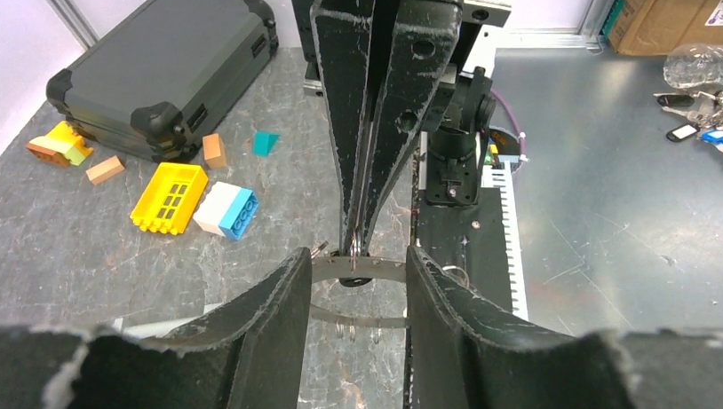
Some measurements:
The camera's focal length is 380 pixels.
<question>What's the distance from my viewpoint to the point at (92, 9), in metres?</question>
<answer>0.789 metres</answer>
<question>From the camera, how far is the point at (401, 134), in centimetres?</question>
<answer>16.0 centimetres</answer>
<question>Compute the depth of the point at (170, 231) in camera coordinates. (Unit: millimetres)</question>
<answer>521 millimetres</answer>
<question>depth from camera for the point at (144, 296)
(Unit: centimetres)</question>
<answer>48.3 centimetres</answer>
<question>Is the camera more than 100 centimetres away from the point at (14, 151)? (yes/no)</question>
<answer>no</answer>
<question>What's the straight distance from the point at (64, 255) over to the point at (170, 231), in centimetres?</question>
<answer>15.7 centimetres</answer>
